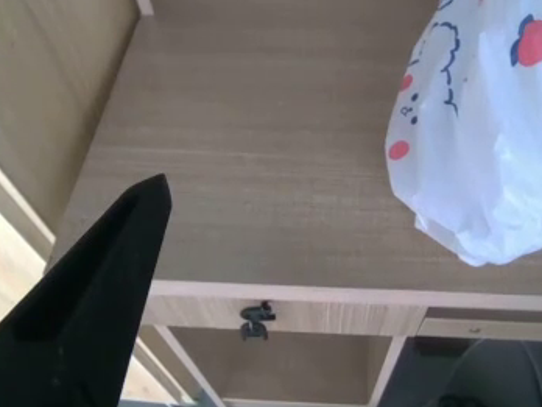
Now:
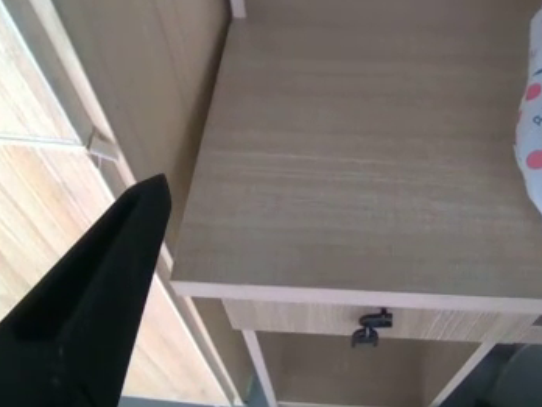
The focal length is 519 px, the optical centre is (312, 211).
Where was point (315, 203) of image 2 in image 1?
[197, 197]
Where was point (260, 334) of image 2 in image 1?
[174, 329]
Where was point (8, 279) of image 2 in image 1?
out of view
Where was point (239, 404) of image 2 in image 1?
[188, 401]
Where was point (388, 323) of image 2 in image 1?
[271, 316]
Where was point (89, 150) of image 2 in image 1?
out of view
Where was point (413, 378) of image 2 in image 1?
[359, 373]
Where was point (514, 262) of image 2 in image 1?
[388, 253]
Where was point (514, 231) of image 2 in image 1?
[392, 222]
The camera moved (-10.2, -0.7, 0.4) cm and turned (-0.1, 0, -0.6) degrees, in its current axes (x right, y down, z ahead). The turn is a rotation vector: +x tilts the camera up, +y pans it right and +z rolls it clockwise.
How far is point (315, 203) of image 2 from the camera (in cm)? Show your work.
In image 1: (197, 197)
Lens distortion: small
Without the rotation = (197, 197) rotated by (0.1, 0, 0.6) degrees = (197, 195)
Disparity in x = 197 - 315 = -118 px
Pixels from centre = 197 - 312 = -115 px
Depth = (focal length * move right - pixels from centre * move ahead) / disparity = (519 * (-10.2) - (-115) * 0.4) / (-118) = (-5293.8 - (-46)) / (-118) = -5247.8 / (-118) = 44.5 cm
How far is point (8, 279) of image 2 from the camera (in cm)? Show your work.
In image 1: out of view, so can't triangulate
Estimated depth ≈ 54.3 cm
